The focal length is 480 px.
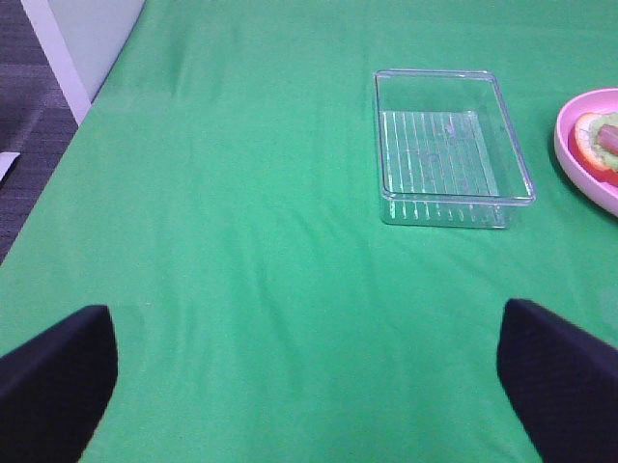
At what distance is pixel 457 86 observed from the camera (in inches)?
21.58

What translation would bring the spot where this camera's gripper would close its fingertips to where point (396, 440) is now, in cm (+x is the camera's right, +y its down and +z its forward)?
(6.2, 12.9, 21.5)

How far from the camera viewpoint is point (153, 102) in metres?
0.576

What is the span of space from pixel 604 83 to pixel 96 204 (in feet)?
2.033

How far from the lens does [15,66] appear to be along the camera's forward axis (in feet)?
6.317

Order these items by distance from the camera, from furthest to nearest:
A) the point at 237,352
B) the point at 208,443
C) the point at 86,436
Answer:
the point at 237,352 > the point at 208,443 > the point at 86,436

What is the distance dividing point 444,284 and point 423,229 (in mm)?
61

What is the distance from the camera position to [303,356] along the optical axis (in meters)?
0.373

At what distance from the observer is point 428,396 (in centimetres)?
35.5

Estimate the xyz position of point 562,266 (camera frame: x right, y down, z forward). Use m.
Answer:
(0.228, 0.051, 0.430)

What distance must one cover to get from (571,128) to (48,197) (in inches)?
21.60

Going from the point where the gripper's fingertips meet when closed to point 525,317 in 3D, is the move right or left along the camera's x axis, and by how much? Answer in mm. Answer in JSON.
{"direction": "right", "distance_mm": 49}

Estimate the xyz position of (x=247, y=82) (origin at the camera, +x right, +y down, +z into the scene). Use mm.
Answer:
(-75, -162, 604)

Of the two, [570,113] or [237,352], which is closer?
[237,352]

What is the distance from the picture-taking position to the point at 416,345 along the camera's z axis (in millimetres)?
380

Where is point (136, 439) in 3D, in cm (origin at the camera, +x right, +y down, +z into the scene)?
(-11.9, 16.0, 33.5)

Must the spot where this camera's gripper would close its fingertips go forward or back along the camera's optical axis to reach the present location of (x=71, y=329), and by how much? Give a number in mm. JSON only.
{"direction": "back", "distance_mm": 20}

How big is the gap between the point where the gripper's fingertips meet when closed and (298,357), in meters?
0.266

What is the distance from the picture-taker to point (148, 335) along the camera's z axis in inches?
15.12

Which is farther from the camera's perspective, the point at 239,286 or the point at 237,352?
the point at 239,286

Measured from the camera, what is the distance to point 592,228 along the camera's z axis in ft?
1.503

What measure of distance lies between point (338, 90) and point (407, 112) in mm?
92

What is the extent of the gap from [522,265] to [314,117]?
10.90 inches

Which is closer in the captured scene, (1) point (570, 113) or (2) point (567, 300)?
(2) point (567, 300)

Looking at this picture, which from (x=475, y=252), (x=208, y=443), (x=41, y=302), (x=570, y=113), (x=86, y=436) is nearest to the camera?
(x=86, y=436)

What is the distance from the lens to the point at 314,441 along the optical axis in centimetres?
33.5

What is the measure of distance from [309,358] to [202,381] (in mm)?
83
